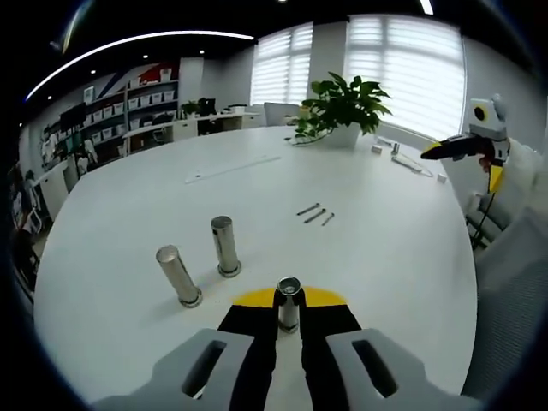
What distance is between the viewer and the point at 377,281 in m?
0.180

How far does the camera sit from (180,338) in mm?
108

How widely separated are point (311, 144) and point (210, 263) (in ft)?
2.294

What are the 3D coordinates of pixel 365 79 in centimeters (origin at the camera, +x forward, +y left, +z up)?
(182.4, -109.3, 177.2)

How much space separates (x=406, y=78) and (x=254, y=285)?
262.7 cm

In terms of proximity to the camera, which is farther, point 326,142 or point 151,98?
point 151,98

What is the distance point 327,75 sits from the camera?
215.6 centimetres

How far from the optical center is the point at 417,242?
238mm

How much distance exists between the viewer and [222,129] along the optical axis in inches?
129.63

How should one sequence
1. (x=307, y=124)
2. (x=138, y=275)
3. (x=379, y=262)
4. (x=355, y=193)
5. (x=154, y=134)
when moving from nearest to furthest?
(x=138, y=275)
(x=379, y=262)
(x=355, y=193)
(x=307, y=124)
(x=154, y=134)

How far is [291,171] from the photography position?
0.443 m

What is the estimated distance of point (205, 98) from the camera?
9.579ft

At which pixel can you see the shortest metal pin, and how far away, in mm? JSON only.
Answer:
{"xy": [288, 301], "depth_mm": 103}

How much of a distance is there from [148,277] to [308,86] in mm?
3171

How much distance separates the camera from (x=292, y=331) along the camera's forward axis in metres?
0.132

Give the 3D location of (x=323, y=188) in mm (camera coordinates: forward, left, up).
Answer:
(374, -80, 42)

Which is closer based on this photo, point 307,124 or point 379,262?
point 379,262

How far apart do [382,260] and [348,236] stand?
0.202 ft
